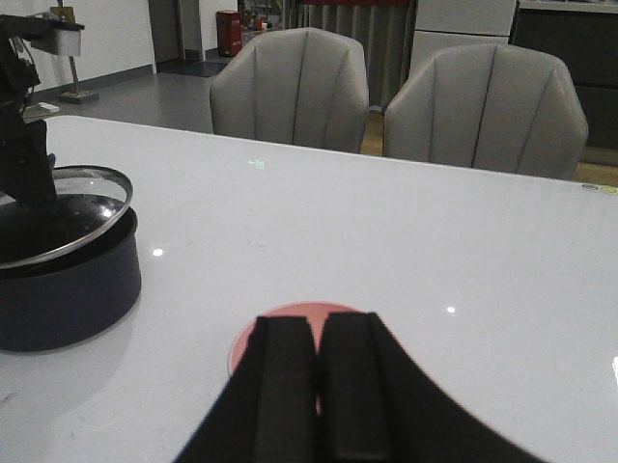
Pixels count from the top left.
What's the camera's distance to the pot @ (68, 290)? In cm, please.
I'd say 41.3 centimeters.
Not the pixel distance, the real one: how far is the point at (215, 259) from the pot @ (68, 290)? In cm, please.
Close to 19.5 centimeters.
In the actual world, the point at (405, 366) is how far from the point at (195, 301)? In cm, please.
Roughly 44.5 centimeters in a straight line.
Is the point at (317, 442) nearer the camera than the point at (195, 301), or is it the reverse?
The point at (317, 442) is nearer the lens.
From where this photo was taken, how far away is the point at (215, 259)? In cm, please.
The camera is 58.4 centimeters from the point at (215, 259).
Tell me the distance from the viewpoint to the point at (405, 366). In cm, please.
Somewhere near 9.0 centimeters.
The point at (432, 447) is how far from the camera? In cm, please.
I'd say 6.8 centimeters.
